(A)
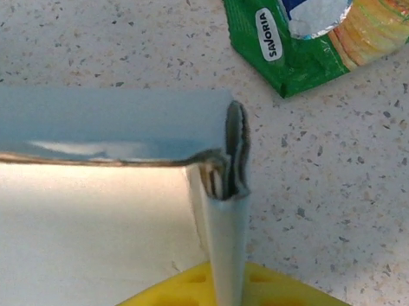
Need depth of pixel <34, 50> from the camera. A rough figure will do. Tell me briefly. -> Looks like 17 cm.
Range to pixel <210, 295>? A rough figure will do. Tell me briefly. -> It's roughly 7 cm from the lens.
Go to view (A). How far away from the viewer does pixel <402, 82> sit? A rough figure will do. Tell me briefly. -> The depth is 15 cm.
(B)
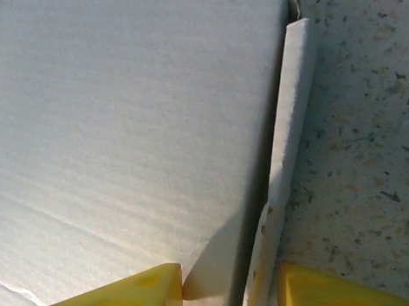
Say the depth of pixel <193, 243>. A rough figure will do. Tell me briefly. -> Around 9 cm.
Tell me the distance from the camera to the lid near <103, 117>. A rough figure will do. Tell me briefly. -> Roughly 12 cm.
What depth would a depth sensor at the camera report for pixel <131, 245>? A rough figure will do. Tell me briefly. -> The camera is 11 cm from pixel <131, 245>.
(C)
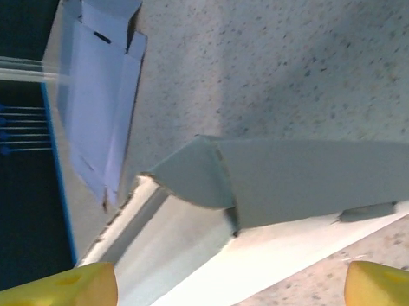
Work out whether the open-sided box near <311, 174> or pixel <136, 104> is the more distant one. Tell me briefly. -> Probably pixel <136, 104>.
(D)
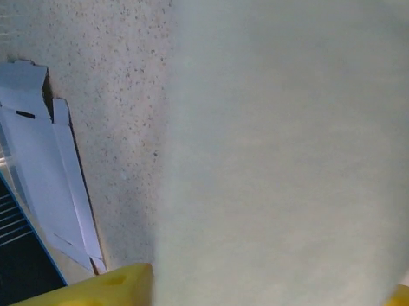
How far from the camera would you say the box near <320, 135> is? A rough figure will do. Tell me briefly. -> I'd estimate 16 cm.
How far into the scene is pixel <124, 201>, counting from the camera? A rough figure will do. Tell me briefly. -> Close to 36 cm.
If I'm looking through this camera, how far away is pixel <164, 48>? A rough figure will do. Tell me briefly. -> Somewhere near 23 cm.
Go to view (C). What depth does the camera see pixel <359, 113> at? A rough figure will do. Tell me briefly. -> Roughly 19 cm.
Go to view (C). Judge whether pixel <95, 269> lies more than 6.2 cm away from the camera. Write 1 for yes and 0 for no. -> 1
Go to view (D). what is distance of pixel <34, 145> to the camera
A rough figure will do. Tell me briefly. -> 45 cm or so.
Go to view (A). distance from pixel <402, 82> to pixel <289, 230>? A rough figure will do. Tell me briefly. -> The distance is about 9 cm.
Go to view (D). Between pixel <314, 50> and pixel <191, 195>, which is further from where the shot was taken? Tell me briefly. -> Pixel <191, 195> lies farther out.
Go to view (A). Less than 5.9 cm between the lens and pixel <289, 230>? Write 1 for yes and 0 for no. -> 0
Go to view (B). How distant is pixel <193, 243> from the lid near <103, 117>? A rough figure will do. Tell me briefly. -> They're about 5 cm apart.
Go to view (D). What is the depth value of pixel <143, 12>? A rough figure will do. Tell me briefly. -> It's 24 cm away.
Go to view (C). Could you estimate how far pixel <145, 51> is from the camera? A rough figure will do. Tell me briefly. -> It's 40 cm away.
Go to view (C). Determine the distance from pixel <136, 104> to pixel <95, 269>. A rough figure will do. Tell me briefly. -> I get 36 cm.
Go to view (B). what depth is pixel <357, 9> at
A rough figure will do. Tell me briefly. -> It's roughly 10 cm from the lens.
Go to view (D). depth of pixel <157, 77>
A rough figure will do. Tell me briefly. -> Roughly 25 cm from the viewpoint.
